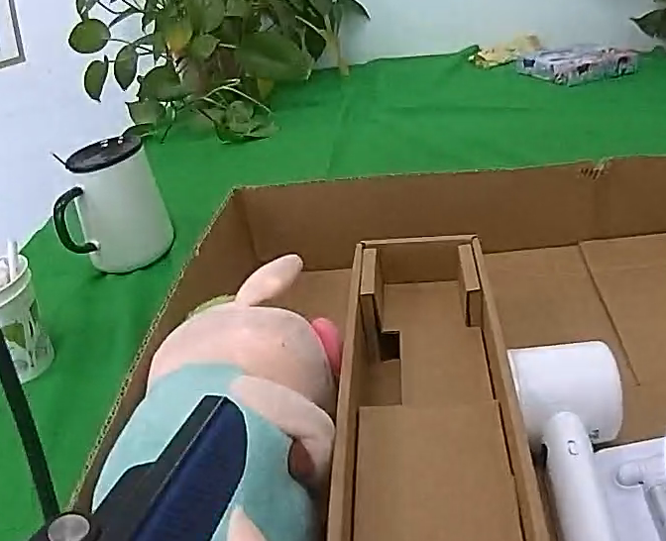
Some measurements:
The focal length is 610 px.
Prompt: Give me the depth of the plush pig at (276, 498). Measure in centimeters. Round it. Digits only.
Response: 23

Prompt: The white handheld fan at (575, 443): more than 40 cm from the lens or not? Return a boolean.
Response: false

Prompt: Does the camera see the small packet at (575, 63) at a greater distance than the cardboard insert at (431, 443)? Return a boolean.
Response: true

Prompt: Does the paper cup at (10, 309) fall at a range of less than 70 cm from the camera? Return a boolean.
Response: true

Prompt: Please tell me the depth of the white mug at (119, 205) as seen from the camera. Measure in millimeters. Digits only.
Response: 540

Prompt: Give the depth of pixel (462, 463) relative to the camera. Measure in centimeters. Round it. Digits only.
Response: 27

